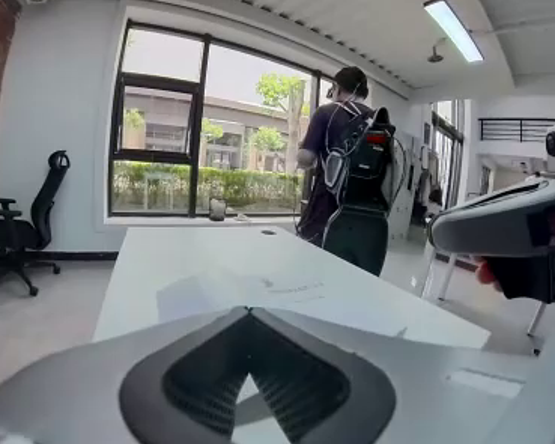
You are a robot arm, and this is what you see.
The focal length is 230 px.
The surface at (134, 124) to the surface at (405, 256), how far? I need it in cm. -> Looks like 386.0cm.
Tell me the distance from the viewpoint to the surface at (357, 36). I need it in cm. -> Estimated at 239.2cm.
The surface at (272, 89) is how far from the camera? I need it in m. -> Looks like 2.723m.
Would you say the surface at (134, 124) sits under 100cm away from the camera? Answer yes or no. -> No.
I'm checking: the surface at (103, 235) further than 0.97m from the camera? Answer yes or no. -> Yes.
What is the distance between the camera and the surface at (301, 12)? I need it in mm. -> The surface at (301, 12) sits about 2008mm away.
